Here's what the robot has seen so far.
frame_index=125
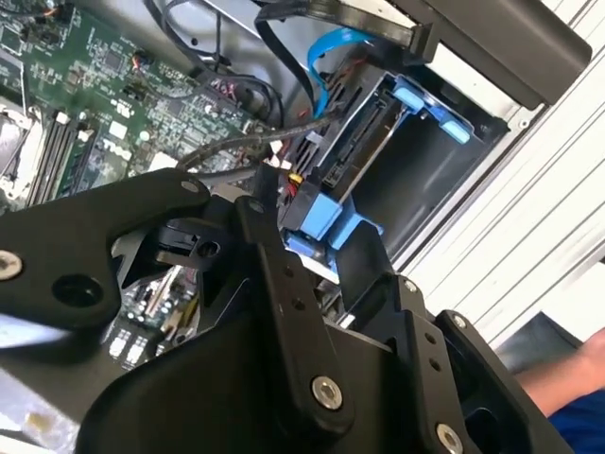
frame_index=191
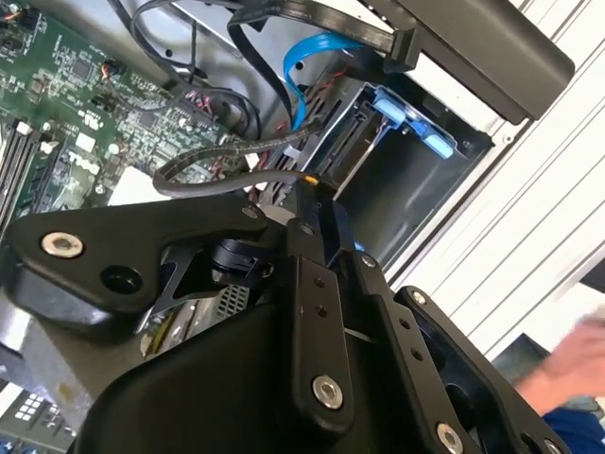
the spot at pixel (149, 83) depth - 29.6 centimetres.
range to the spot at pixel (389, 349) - 8.5 centimetres.
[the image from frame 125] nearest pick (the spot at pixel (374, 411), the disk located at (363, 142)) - The spot at pixel (374, 411).
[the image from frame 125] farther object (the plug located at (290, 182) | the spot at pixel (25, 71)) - The spot at pixel (25, 71).
